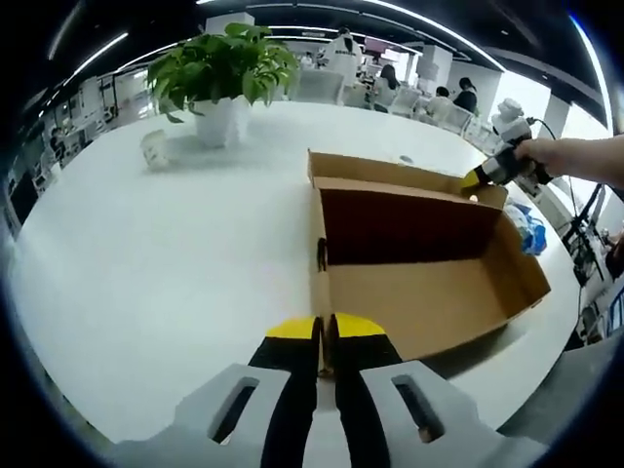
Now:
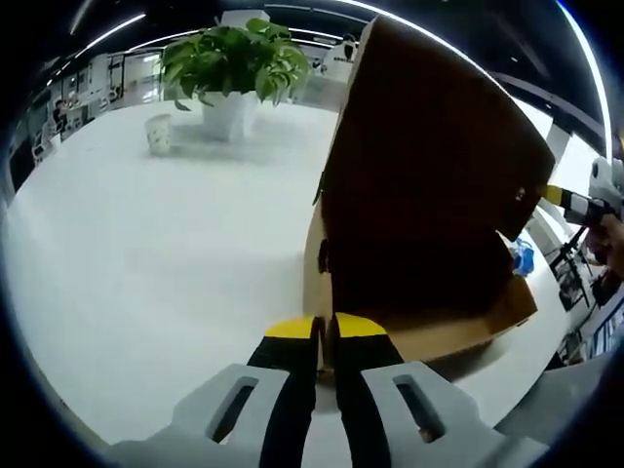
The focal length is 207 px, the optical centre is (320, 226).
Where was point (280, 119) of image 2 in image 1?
[275, 118]
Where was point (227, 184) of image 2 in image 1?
[227, 191]
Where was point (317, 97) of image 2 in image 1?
[313, 92]
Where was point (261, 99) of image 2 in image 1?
[251, 102]
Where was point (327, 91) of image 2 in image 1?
[323, 85]
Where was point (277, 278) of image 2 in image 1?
[283, 281]
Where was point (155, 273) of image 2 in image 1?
[163, 288]
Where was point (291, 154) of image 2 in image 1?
[288, 153]
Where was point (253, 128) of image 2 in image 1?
[247, 131]
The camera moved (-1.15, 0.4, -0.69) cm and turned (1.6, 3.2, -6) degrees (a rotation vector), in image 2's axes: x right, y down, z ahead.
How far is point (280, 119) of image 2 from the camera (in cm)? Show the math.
Match in image 1: (275, 118)
Lens distortion: too large to triangulate
Estimated depth: about 63.7 cm
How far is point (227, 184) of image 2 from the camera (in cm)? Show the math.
Match in image 1: (227, 191)
Lens distortion: too large to triangulate
Estimated depth: about 31.5 cm
